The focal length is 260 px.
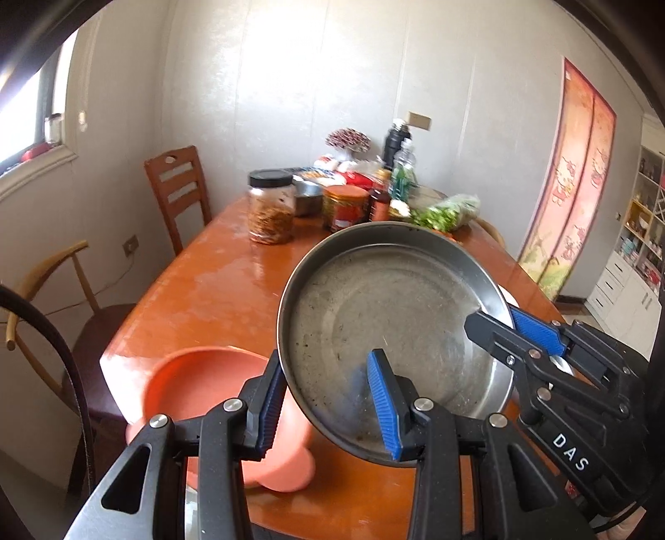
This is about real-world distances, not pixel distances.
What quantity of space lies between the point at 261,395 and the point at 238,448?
23mm

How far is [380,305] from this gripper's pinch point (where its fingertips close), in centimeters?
4.1

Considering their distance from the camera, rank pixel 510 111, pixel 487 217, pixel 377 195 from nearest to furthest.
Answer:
1. pixel 377 195
2. pixel 510 111
3. pixel 487 217

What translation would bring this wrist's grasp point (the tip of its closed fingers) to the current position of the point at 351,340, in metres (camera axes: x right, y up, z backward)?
(0.012, 0.008, -0.004)

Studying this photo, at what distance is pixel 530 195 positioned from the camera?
4.009ft

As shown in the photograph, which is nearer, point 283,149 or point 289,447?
point 289,447

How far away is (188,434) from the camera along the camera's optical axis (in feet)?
0.211

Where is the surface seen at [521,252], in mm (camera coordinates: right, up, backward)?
(1429, 280, -1493)

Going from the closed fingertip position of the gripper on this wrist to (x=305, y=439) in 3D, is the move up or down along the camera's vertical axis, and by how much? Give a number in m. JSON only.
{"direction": "down", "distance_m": 0.087}

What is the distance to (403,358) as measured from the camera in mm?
132

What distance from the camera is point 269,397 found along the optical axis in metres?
0.085

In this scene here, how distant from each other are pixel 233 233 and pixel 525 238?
1.880 m

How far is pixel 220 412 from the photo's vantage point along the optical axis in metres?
0.071

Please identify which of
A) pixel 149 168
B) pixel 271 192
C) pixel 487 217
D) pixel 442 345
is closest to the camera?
pixel 442 345

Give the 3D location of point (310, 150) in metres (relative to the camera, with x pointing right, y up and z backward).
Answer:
(-0.098, 0.696, -1.137)

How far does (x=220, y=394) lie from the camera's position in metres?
0.230

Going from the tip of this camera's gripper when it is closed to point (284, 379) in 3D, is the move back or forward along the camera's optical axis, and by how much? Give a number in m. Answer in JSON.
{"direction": "back", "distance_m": 0.025}

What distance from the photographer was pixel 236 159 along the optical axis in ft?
3.734

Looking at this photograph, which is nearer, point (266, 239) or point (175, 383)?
point (175, 383)

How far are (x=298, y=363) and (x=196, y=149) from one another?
1.414 metres

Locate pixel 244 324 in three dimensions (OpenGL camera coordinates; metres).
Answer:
(-0.113, -0.045, -0.320)

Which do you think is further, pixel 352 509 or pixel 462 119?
pixel 462 119

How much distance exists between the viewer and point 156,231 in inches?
46.99

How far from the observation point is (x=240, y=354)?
23.9 centimetres

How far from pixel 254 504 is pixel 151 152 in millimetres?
1528

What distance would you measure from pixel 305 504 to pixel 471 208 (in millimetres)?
876

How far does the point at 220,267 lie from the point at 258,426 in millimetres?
398
